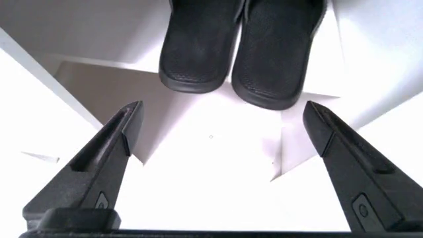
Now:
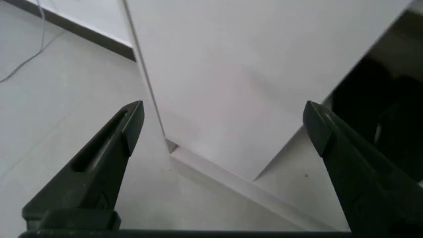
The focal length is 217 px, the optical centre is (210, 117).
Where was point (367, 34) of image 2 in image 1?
out of view
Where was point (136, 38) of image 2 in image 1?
out of view
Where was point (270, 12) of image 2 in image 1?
out of view
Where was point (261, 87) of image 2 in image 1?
out of view
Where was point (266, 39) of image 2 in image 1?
out of view
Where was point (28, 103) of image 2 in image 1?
out of view
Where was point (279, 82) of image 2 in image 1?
out of view
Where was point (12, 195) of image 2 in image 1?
out of view
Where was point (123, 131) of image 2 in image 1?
on the gripper
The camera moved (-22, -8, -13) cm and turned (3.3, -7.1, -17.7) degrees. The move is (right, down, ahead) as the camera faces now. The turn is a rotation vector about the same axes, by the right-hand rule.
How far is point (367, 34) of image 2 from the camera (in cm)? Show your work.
Same point in image 1: out of view, so can't triangulate
Depth ≈ 17.8 cm
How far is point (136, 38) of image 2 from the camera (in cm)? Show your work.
Same point in image 1: out of view, so can't triangulate
Depth ≈ 32.4 cm
